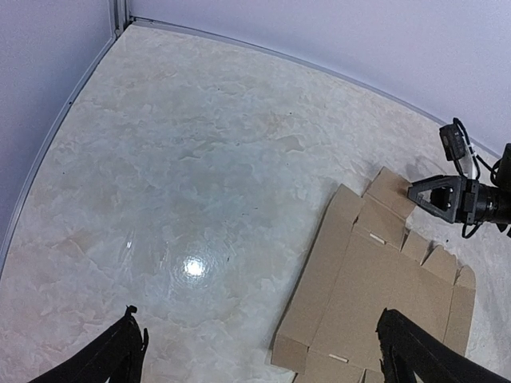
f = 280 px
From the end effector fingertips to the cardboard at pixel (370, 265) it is 0.310 m.
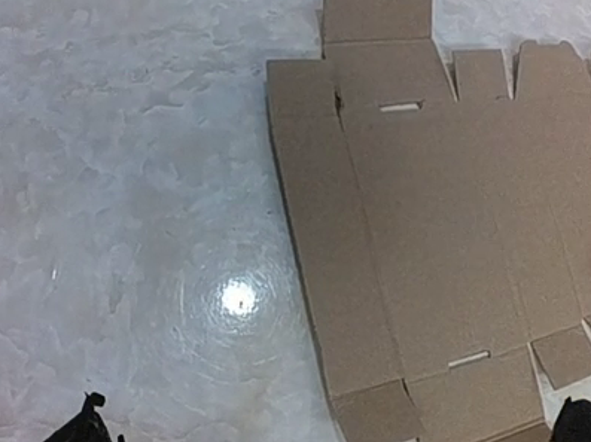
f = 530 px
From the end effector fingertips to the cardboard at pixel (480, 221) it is 0.272 m.
